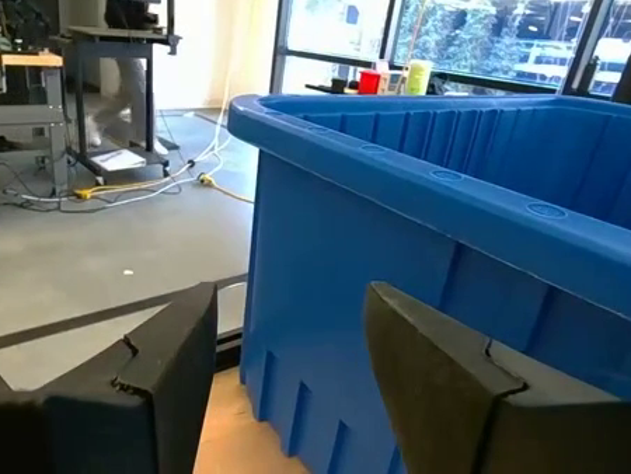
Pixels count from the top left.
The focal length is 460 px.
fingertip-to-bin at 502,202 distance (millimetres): 66
